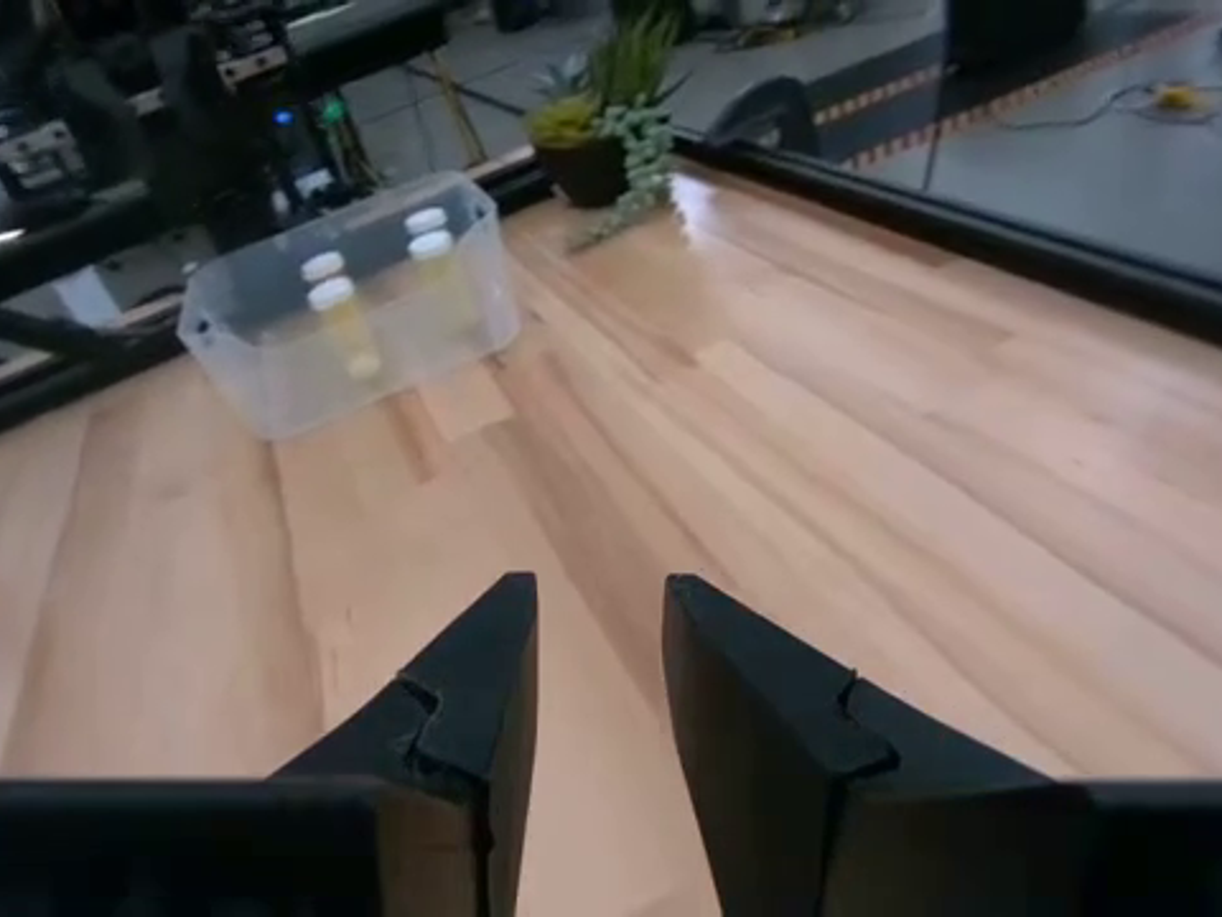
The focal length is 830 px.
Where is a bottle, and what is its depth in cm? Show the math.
Location: (337, 306)
Edge pixels: (324, 280), (371, 376)
Span in the image = √((371 − 324)² + (376 − 280)²) = 107 px
Physical span ≈ 6.5 cm
Distance from the camera = focal length × physical span / span in the image = 830 × 6.5 / 107 = 50.4 cm
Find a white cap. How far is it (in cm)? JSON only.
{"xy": [426, 220], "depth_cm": 55.3}
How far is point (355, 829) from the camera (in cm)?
3.6
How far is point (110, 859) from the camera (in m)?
0.037
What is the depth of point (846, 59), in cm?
353.9
